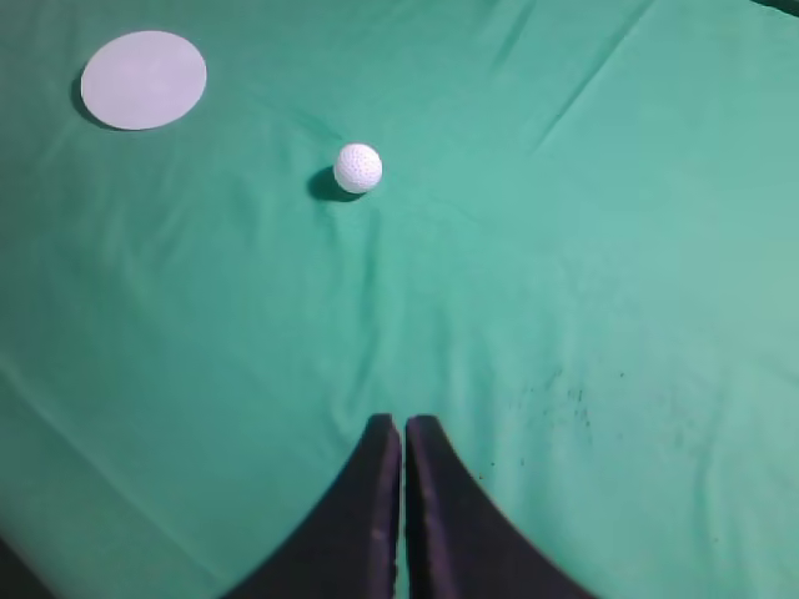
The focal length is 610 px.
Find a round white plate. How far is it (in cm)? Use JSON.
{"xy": [142, 80], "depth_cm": 60.8}
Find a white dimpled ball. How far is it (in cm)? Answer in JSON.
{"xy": [358, 167], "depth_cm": 49.4}
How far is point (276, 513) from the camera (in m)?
0.392
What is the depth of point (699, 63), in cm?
56.9
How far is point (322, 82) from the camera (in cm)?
59.9
